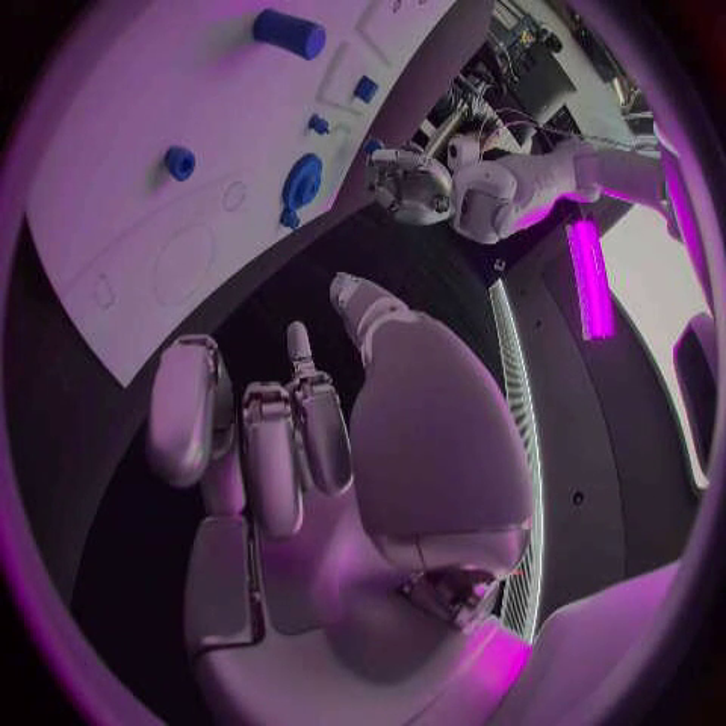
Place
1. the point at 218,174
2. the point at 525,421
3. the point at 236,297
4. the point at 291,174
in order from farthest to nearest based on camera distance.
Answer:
1. the point at 525,421
2. the point at 236,297
3. the point at 291,174
4. the point at 218,174

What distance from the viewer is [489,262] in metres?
2.143

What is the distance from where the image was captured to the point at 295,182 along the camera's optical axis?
0.183 metres

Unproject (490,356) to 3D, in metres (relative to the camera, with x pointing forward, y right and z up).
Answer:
(1.661, 1.229, 0.056)

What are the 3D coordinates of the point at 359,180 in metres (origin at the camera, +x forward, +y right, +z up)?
(0.402, 0.003, 0.339)

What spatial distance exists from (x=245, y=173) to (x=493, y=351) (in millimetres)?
2162

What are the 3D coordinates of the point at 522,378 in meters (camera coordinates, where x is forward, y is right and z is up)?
(1.437, 1.430, -0.105)

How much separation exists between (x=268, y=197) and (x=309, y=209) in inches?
4.76

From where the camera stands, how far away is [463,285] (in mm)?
1835

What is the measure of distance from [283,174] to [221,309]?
16.1 centimetres

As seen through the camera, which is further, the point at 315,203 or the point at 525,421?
the point at 525,421

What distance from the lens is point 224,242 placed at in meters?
0.160

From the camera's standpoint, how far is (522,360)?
1.508 meters

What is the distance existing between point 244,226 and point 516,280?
2853 mm

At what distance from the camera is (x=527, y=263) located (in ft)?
6.236

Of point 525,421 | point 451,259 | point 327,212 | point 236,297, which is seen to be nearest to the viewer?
point 236,297

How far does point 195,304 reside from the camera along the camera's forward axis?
0.168m

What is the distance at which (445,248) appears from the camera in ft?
6.293

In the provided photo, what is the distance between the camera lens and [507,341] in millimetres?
1792

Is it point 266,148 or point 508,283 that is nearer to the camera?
point 266,148

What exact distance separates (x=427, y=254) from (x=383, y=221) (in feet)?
1.517

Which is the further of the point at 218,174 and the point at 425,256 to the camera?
the point at 425,256

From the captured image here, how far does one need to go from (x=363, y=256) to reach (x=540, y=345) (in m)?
1.660
